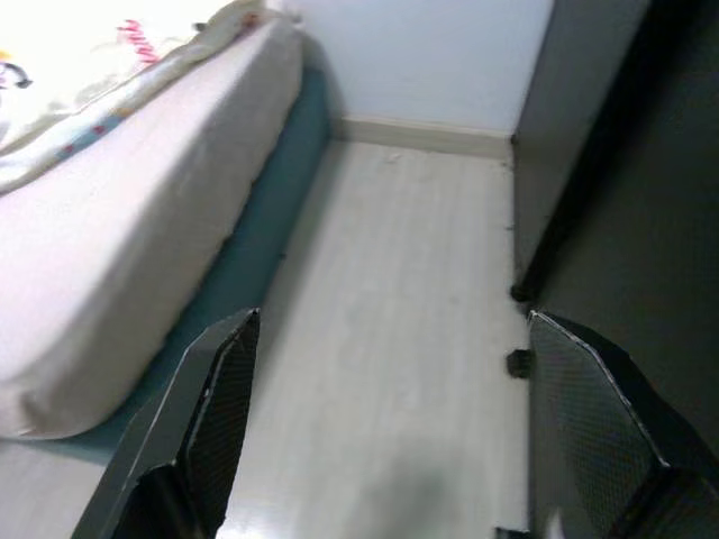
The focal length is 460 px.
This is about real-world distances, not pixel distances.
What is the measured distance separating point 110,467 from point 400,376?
0.765m

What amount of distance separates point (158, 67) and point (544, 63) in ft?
2.180

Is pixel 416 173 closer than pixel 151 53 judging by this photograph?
No

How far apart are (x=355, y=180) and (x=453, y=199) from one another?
239mm

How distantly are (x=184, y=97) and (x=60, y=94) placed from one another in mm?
154

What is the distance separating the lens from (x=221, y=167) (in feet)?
2.269

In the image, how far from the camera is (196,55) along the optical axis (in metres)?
0.722

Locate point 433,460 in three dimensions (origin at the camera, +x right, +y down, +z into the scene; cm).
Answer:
(11.5, 30.2, 71.5)

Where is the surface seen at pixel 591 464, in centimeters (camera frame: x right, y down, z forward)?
(4.2, 3.5, 8.2)

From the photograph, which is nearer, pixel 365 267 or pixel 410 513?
pixel 410 513

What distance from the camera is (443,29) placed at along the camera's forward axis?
3.025ft

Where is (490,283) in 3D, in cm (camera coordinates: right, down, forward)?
(26.2, 3.2, 91.6)

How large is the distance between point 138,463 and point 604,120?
0.559 m

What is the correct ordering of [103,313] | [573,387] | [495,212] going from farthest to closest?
[495,212] > [103,313] > [573,387]

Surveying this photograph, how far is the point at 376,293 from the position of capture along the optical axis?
0.912 m

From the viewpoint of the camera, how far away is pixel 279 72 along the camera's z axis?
33.31 inches

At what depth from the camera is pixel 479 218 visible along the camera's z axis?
102.3cm

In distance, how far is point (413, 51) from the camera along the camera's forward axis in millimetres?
971

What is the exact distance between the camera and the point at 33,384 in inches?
17.36

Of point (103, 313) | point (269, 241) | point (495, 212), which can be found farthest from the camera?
point (495, 212)

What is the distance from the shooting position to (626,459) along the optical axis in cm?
7.2

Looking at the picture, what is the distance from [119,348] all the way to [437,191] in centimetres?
76.8

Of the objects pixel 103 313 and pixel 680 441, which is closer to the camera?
pixel 680 441
